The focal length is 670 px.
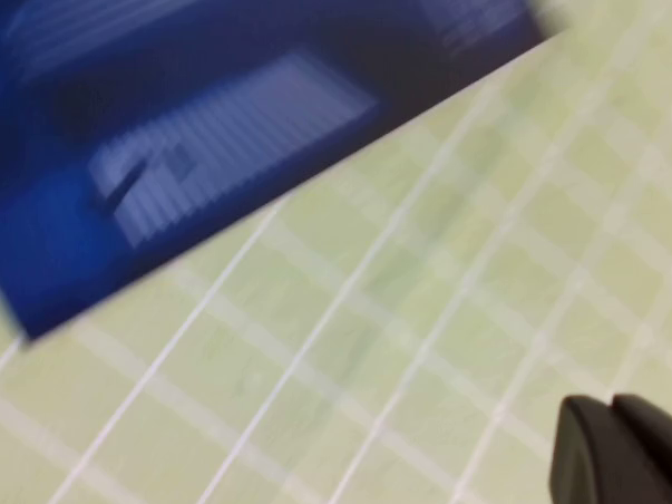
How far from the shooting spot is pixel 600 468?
0.091 metres

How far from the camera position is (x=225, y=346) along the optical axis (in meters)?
0.294

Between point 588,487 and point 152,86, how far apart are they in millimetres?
260

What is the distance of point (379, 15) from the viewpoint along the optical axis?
0.342 metres

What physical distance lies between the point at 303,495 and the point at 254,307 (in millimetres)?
84

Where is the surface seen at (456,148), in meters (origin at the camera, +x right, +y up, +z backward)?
(0.061, 0.052, -0.344)

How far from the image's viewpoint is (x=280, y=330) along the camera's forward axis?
0.992 feet

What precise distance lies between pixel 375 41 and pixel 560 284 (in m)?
0.155

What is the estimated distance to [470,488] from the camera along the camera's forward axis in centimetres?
31.5

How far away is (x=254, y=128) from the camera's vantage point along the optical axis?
12.32 inches

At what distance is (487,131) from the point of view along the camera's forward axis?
351 mm

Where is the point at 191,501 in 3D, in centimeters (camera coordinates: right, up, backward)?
(-5.9, -10.2, -27.8)

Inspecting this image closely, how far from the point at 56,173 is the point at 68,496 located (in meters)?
0.131

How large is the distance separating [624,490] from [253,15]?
28.5 centimetres

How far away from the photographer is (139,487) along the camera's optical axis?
27.3 cm

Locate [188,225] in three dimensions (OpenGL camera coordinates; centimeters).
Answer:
(-6.5, 1.1, -29.7)

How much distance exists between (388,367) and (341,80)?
0.139m

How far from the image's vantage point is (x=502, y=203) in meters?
0.347
